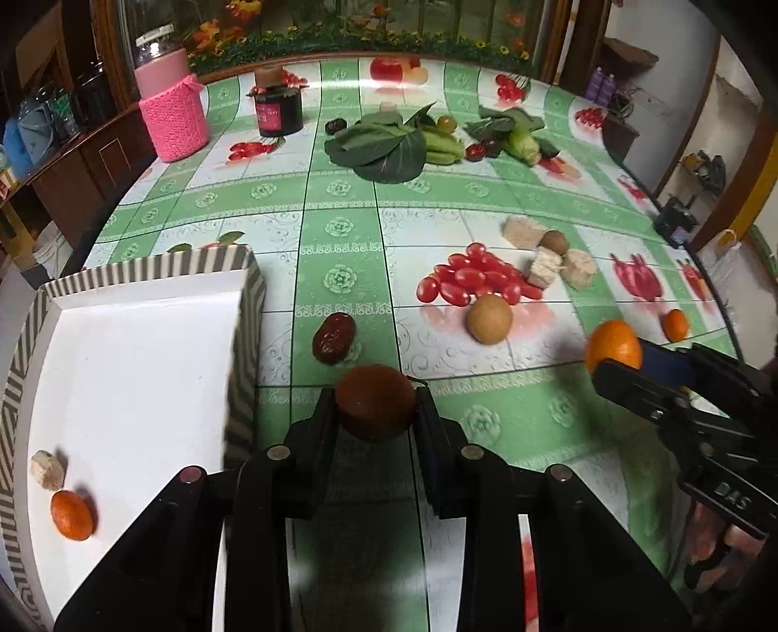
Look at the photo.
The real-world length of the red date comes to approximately 2.9 cm.
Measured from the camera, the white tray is 16.3 cm away.
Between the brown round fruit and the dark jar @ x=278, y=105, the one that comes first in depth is the brown round fruit.
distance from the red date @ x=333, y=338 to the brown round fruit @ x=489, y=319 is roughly 8.2 cm
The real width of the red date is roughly 2.0 cm.
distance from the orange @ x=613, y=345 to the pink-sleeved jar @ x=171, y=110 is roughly 44.3 cm
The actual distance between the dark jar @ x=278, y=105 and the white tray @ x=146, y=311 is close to 26.2 cm.
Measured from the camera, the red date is 15.1 cm away.
